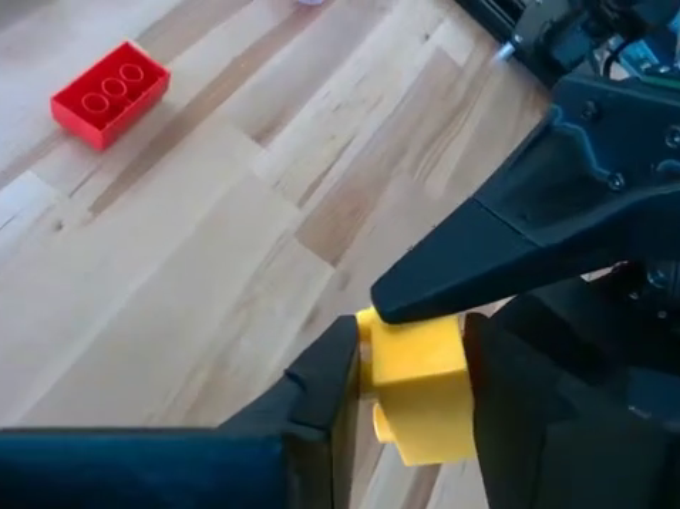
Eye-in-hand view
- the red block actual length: 3 inches.
